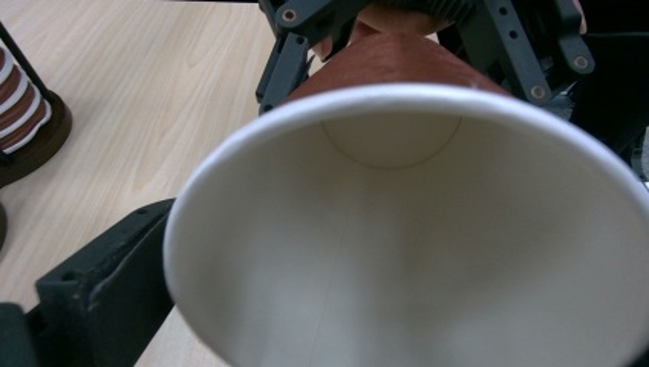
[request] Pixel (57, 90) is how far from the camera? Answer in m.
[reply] 0.298
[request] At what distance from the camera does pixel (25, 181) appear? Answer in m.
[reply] 0.241
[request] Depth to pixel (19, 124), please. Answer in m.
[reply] 0.233
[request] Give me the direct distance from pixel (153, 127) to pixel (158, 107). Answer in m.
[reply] 0.025
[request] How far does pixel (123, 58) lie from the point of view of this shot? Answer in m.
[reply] 0.328
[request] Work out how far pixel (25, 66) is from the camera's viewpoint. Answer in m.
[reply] 0.245
